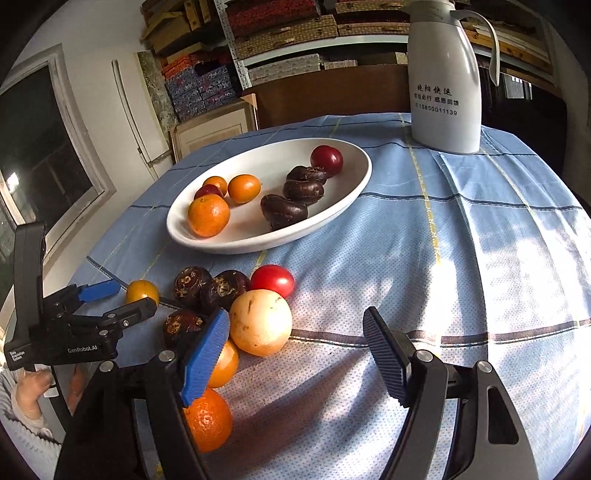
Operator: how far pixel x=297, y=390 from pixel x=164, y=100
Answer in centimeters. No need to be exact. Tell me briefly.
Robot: About 176 cm.
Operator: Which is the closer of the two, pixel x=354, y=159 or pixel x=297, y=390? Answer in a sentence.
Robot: That's pixel x=297, y=390.
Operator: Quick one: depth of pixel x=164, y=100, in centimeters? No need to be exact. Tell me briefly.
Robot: Roughly 110 cm.
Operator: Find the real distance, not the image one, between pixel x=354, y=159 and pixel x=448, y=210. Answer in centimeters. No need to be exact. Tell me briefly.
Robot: Somewhere around 13 cm.
